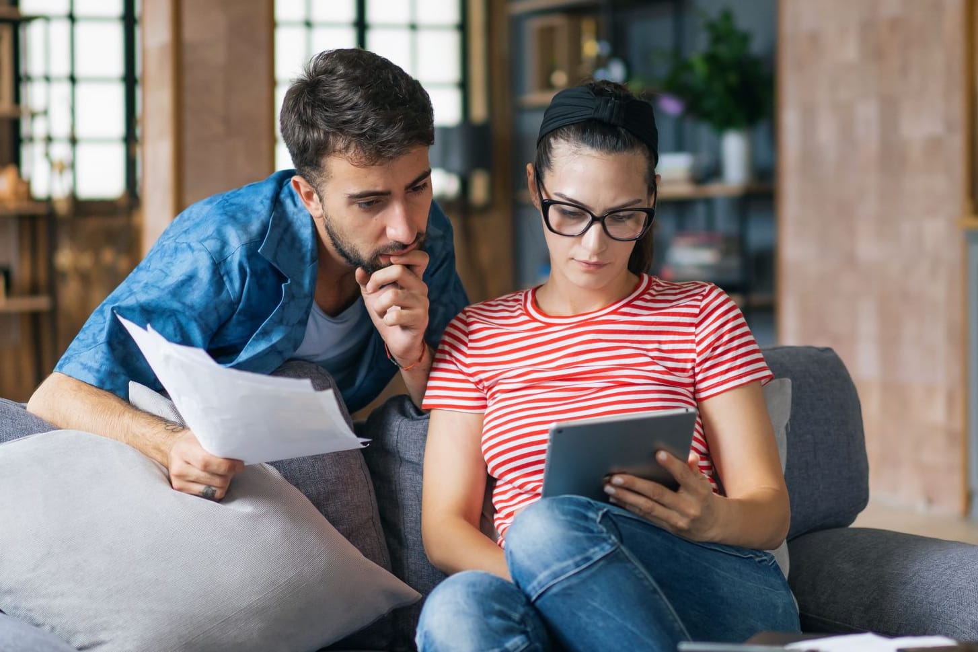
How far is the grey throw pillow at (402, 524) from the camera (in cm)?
273.0
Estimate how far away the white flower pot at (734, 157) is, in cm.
612.5
